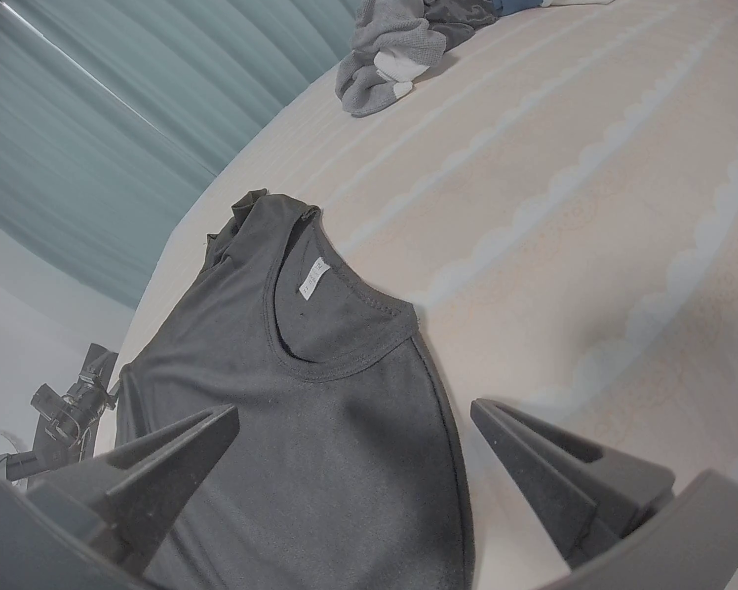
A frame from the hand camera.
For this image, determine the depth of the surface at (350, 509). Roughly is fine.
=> 100 millimeters.
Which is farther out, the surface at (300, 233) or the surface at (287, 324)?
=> The surface at (300, 233).
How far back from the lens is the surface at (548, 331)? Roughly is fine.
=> 97 millimeters.
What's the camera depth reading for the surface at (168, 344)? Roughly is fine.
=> 321 millimeters.
